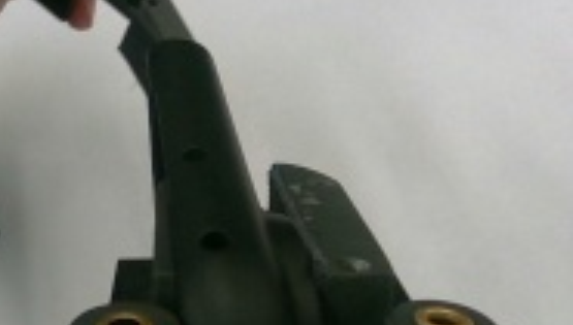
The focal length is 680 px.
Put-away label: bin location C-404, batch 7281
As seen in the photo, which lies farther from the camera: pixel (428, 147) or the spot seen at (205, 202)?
pixel (428, 147)

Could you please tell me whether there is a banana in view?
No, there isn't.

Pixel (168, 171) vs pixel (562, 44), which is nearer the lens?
pixel (168, 171)

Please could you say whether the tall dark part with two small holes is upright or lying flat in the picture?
Upright, leaning slightly left

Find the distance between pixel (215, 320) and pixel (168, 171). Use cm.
2.9

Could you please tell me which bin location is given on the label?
C-404

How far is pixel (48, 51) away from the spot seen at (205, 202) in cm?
39.2

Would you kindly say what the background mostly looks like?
It is a plain, pale grey surface.

